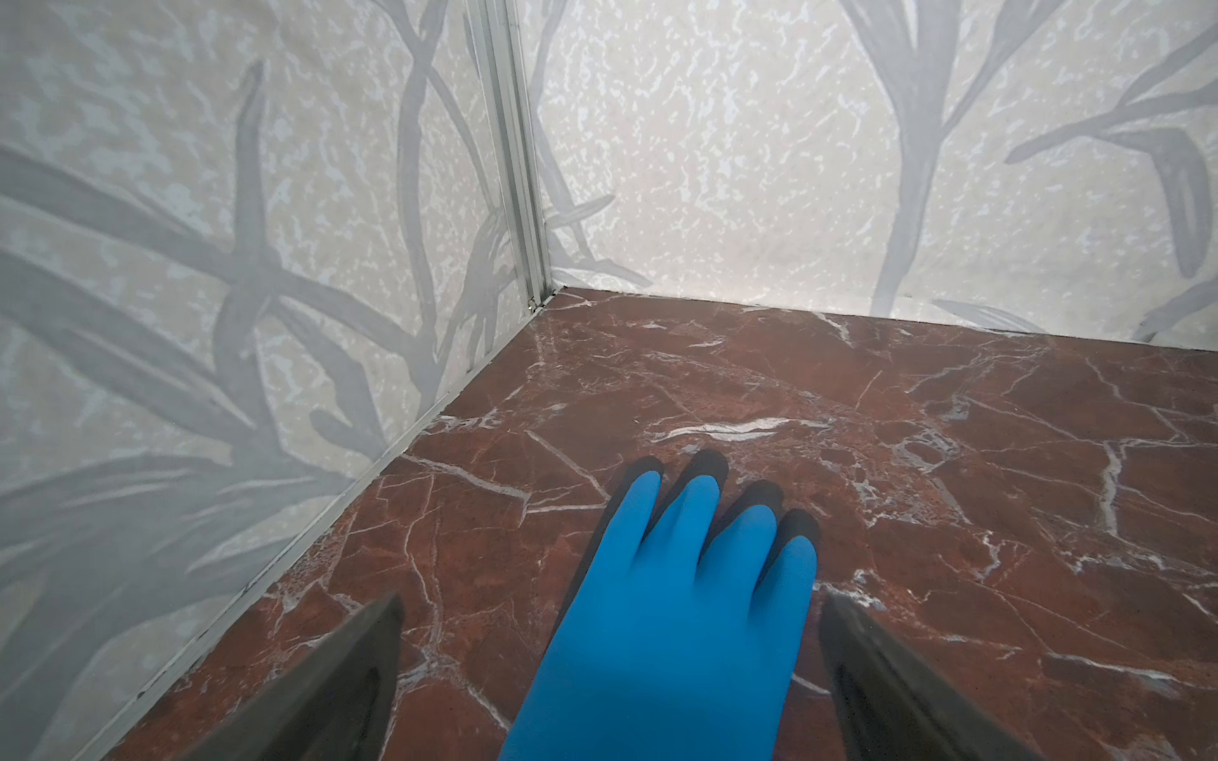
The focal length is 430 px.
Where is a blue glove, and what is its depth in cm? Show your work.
Pixel: (674, 645)
Edges: (570, 589), (789, 681)
Size in the image = √((789 - 570)² + (681 - 589)²) = 238 px
True size ≈ 9.3 cm
Distance from the camera = focal length × true size / size in the image = 430 × 9.3 / 238 = 16.8 cm
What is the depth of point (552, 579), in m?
0.22
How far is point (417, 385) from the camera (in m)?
0.40
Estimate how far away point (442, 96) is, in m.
0.38
